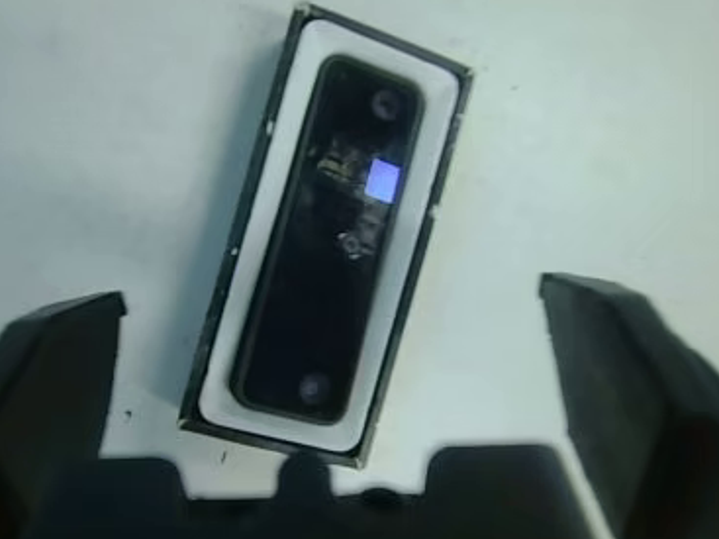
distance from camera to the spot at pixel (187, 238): 16 centimeters
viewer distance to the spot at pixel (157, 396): 15 centimeters
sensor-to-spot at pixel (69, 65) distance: 15 centimeters
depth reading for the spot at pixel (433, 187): 16 centimeters
